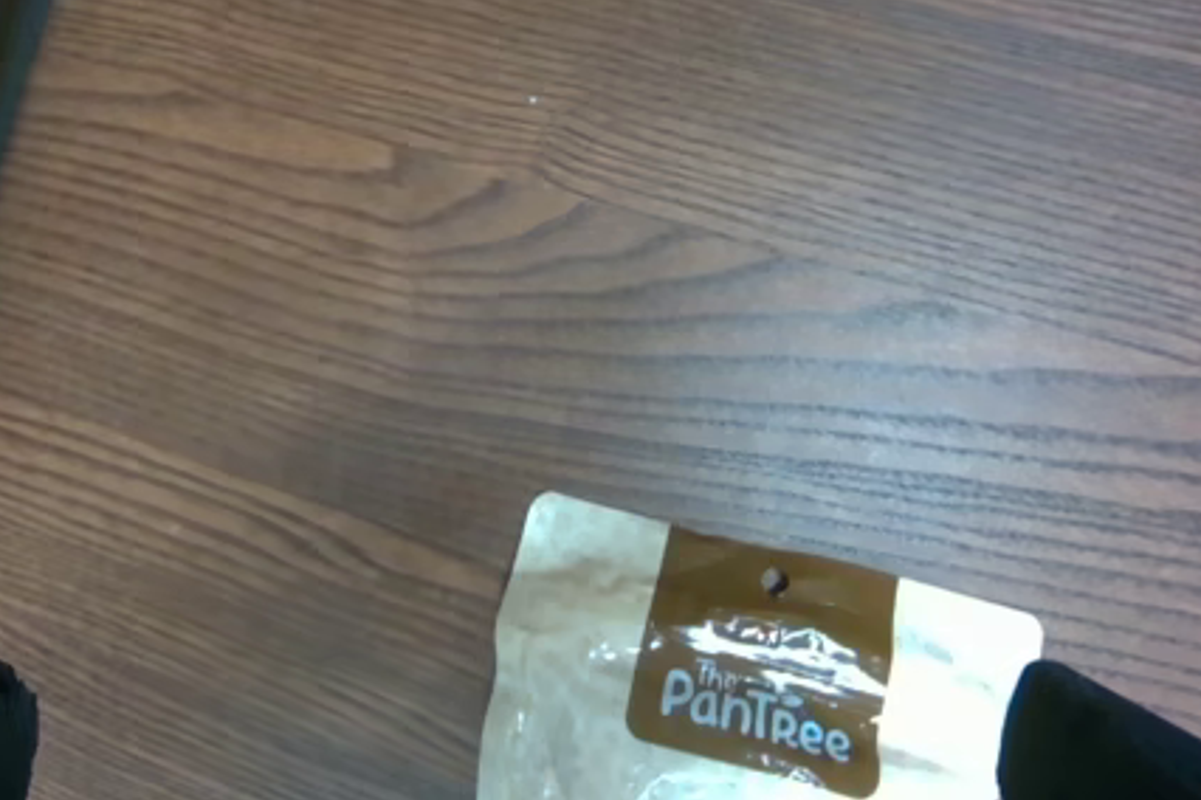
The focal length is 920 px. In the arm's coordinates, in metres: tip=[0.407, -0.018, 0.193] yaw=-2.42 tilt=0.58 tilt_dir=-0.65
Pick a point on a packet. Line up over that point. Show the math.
Packet: pixel (745, 714)
Spot straight below the gripper: (577, 570)
Error right in the image: about 0.049 m
Error up in the image: about -0.039 m
Image right, in the arm's axes = (cos(yaw), sin(yaw)) = (cos(-2.42), sin(-2.42)) = (-0.751, -0.661)
Image up, in the arm's axes = (-sin(yaw), cos(yaw)) = (0.661, -0.751)
Move = error right * image right + error up * image up = 0.049 * (-0.751, -0.661) + (-0.039) * (0.661, -0.751) = (-0.063, -0.003) m
Goal = tip + move = (0.407, -0.018) + (-0.063, -0.003) = (0.344, -0.021) m
Distance to move = sqrt((-0.063)^2 + (-0.003)^2) = 0.063 m
Lined up before moving (within 0.02 m)? 0.063 >= 0.02, so no
